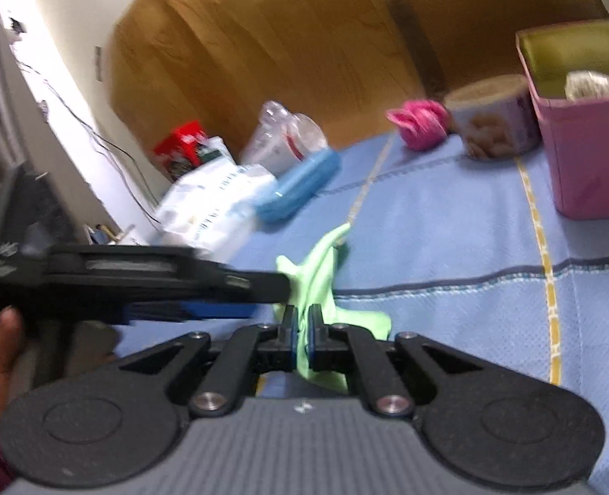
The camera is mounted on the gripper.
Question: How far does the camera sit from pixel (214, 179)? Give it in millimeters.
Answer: Maybe 382mm.

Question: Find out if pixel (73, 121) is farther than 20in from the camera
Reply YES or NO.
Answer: YES

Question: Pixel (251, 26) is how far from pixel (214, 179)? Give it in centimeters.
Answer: Best guess: 33.2cm.

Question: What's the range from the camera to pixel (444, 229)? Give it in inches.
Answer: It's 7.7in away.

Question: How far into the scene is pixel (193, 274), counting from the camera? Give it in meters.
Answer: It's 0.127m away.

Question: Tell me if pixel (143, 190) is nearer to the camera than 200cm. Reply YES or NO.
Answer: YES

